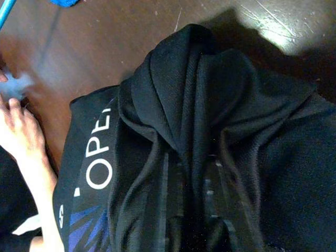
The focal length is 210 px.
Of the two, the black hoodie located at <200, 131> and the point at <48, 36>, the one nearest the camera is the black hoodie located at <200, 131>.
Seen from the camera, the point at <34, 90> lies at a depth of 363 mm.
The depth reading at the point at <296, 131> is 106 mm.
